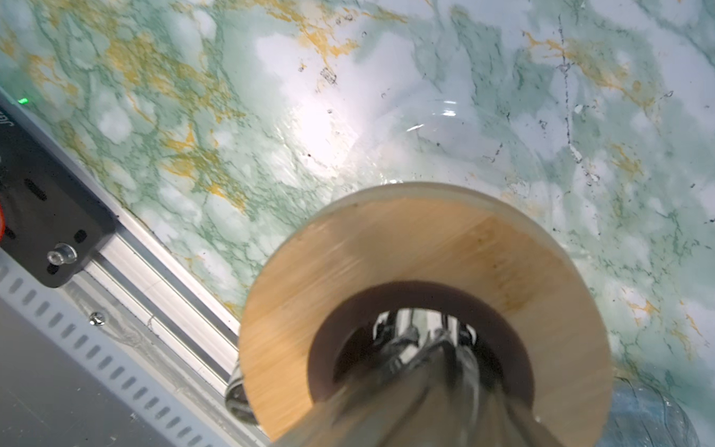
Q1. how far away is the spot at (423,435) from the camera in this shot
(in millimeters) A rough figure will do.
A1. 69

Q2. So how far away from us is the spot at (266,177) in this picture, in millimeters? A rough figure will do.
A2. 231

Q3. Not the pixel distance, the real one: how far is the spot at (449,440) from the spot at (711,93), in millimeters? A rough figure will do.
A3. 200

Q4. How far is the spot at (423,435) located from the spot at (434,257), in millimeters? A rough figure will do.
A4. 33

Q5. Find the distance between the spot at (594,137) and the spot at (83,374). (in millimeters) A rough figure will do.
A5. 396

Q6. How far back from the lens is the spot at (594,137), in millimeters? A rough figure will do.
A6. 164

